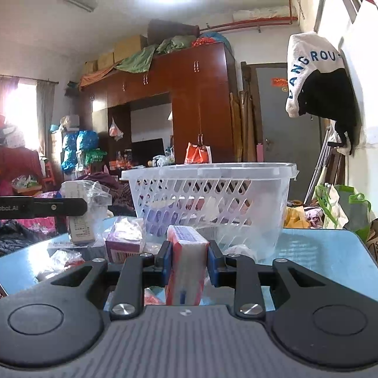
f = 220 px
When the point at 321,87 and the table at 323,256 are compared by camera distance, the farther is the point at 321,87.
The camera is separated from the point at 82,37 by 2.79 m.
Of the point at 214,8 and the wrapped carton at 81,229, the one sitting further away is the point at 214,8.
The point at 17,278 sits 0.23 m from the camera.
